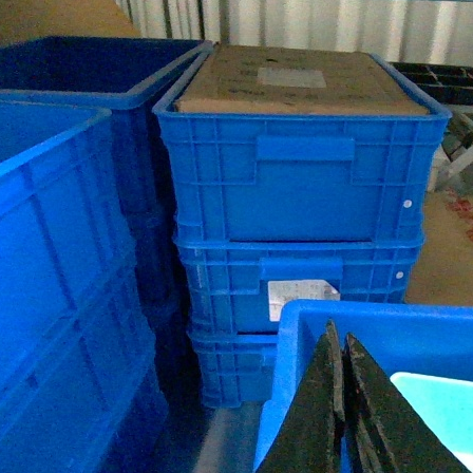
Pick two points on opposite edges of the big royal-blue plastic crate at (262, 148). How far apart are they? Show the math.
Physical size ≈ 29.7 cm
Opposite edges: (167, 146), (433, 153)
Apparent size = √((433 − 167)² + (153 − 146)²) = 266 px
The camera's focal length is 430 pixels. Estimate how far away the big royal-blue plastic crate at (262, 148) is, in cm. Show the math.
Depth = focal length × physical size ÷ apparent size = 430 × 29.7 ÷ 266 = 48.0 cm
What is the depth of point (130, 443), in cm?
55.5
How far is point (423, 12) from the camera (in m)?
1.372
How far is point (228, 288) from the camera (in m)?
0.557
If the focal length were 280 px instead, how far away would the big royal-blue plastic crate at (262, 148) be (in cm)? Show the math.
Depth = focal length × physical size ÷ apparent size = 280 × 29.7 ÷ 266 = 31.3 cm
